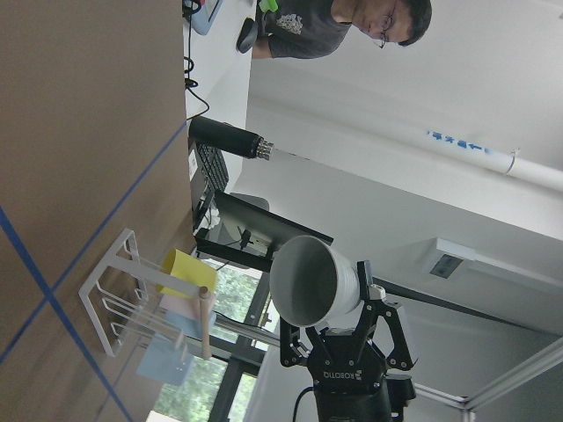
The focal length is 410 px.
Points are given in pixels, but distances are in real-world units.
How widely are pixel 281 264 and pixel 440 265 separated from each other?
7.956ft

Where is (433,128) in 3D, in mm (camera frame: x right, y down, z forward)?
(1039, -575, 2797)

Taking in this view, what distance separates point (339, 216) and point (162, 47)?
2186mm

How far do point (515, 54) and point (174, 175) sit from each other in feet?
7.68

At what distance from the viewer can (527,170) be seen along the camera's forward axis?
2403 millimetres

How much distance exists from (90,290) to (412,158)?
2260mm

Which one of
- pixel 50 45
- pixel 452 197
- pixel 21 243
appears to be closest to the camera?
pixel 50 45

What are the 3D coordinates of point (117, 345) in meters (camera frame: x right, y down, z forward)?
(-0.308, 0.249, 0.767)

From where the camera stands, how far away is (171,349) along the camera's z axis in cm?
67.4

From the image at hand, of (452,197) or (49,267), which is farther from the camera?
(452,197)

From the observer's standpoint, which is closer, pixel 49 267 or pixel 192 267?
pixel 49 267

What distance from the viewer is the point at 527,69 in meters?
2.37

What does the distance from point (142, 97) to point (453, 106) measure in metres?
2.50

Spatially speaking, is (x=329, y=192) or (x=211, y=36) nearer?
(x=211, y=36)

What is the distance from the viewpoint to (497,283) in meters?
2.72

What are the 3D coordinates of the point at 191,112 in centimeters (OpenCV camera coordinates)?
(-23.4, -26.1, 105.9)

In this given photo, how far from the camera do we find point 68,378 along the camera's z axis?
63.7 cm

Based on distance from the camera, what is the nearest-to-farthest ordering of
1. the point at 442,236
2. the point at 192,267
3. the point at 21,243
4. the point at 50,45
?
the point at 50,45 → the point at 21,243 → the point at 192,267 → the point at 442,236

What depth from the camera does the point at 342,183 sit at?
2477 millimetres

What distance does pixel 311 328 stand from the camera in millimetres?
473

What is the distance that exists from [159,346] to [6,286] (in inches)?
12.02

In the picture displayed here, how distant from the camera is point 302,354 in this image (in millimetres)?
488

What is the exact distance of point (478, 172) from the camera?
2.52 m
